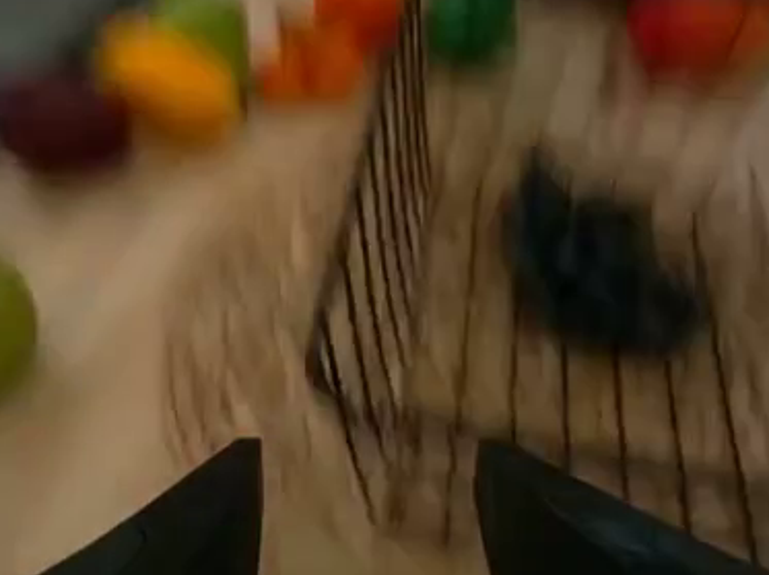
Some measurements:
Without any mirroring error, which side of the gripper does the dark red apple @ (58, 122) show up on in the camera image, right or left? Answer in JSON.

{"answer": "left"}

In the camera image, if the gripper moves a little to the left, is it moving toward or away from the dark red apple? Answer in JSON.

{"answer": "toward"}

